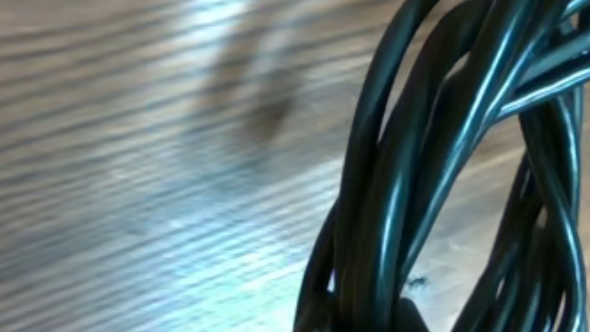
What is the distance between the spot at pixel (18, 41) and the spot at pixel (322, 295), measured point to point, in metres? Roughly 0.105 metres.
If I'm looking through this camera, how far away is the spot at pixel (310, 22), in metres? Roughly 0.167 metres.
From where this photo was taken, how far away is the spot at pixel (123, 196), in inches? Roughly 6.7 inches.
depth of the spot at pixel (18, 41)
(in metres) Roughly 0.150 metres.
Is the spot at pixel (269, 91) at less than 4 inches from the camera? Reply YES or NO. NO.
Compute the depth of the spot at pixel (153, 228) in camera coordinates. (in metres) Roughly 0.176 metres.
